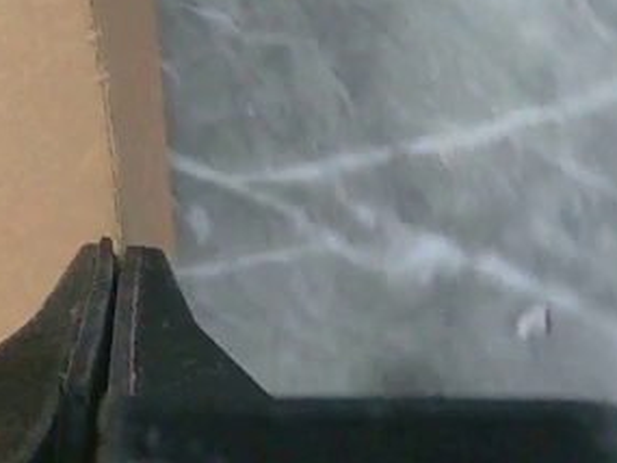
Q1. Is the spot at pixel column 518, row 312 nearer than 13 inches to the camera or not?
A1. yes

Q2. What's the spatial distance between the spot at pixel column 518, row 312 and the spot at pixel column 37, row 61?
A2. The distance separating the spot at pixel column 518, row 312 and the spot at pixel column 37, row 61 is roughly 5 inches.

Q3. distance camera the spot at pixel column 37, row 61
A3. The estimated depth of the spot at pixel column 37, row 61 from the camera is 8 inches.

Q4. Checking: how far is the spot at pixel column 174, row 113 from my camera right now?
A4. The spot at pixel column 174, row 113 appears at a camera distance of 9 inches.

